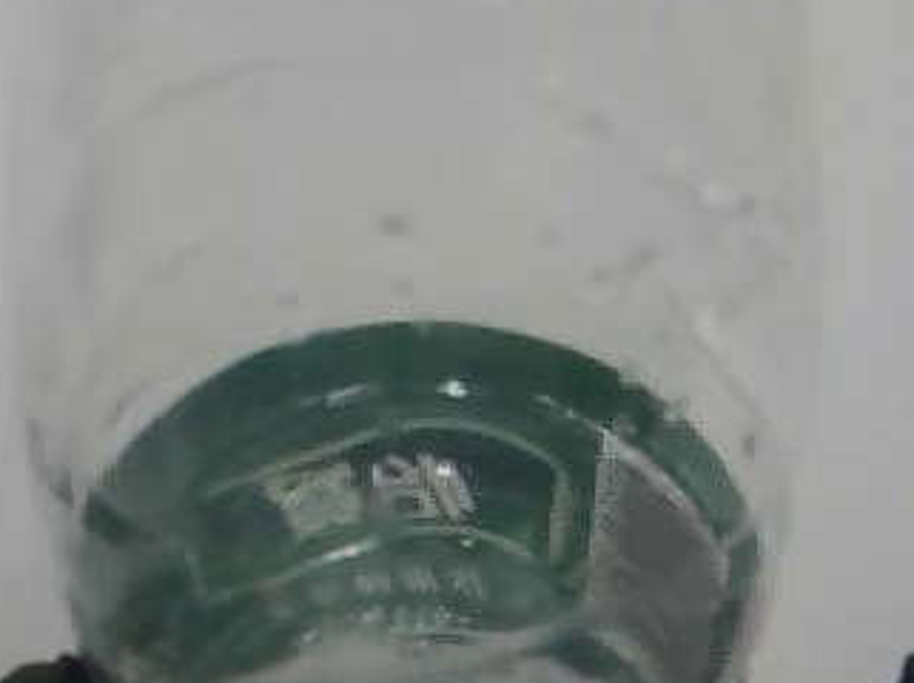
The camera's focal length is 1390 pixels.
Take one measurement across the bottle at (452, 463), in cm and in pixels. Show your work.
Real size: about 12.8 cm
Endpoints: (35, 463), (790, 463)
Size in the image = 790 - 35 = 755 px
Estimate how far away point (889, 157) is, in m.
0.31
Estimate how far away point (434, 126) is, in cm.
31.5
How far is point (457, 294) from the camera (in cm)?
27.3
